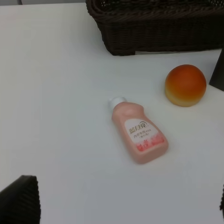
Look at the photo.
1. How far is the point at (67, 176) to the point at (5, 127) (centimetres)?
13
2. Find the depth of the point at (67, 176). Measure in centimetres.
41
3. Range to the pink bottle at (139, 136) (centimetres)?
41
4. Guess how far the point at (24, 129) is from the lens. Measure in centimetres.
45
